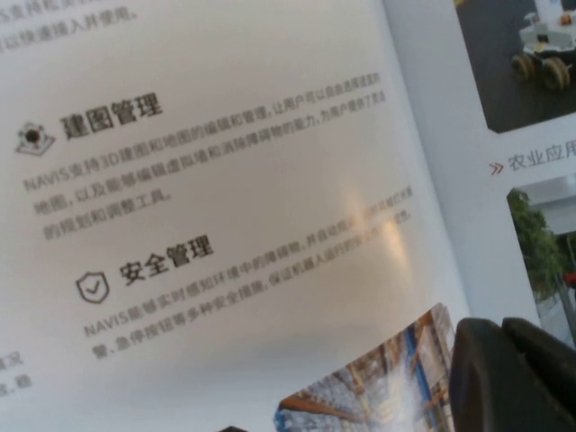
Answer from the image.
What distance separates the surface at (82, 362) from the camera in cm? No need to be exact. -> 11
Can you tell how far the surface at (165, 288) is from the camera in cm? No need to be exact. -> 11
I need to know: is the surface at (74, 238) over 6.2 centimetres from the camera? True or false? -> True.
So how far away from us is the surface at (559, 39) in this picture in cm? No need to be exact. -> 13
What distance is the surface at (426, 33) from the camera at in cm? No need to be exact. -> 14
